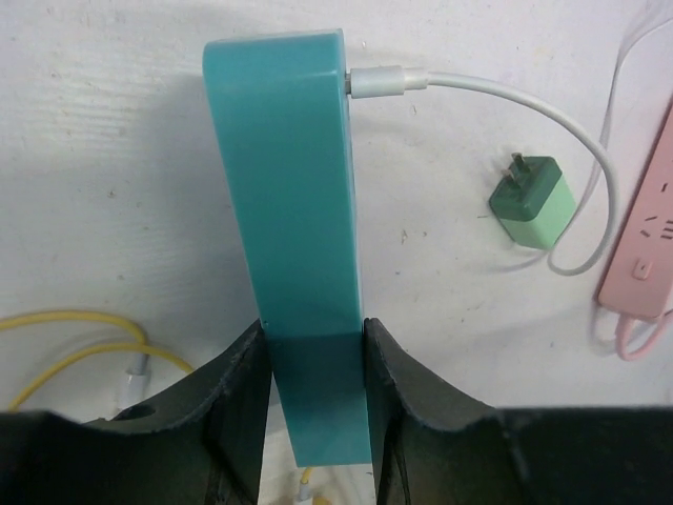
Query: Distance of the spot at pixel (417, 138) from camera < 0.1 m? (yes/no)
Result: No.
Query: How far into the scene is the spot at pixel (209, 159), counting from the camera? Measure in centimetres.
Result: 16.1 cm.
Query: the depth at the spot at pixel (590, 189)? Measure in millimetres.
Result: 312 mm.
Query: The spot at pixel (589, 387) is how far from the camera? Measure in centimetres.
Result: 37.0 cm.
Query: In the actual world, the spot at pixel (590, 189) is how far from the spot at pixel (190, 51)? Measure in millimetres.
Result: 296 mm.
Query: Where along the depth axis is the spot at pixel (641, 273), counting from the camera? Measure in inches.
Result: 13.0 in.
